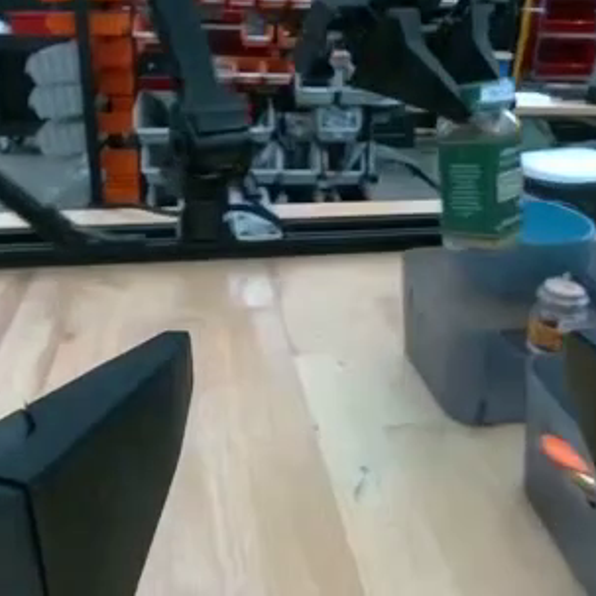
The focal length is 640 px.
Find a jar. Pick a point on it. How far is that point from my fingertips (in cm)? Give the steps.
Where the fingertips would meet: at (376, 353), depth ~ 10.9 cm
Jar: at (561, 307), depth ~ 50.0 cm
Ahead = object depth - fingertip depth = 50.0 - 10.9 = 39.1 cm
Right of the fingertips ~ 18.5 cm
Down from the fingertips ~ 3.1 cm
Straight-line distance = sqrt(ahead**2 + right**2 + down**2) = sqrt(39.1**2 + 18.5**2 + 3.1**2) = 43.4 cm
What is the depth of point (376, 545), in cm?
34.0
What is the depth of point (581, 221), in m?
0.632
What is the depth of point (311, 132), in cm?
236.4
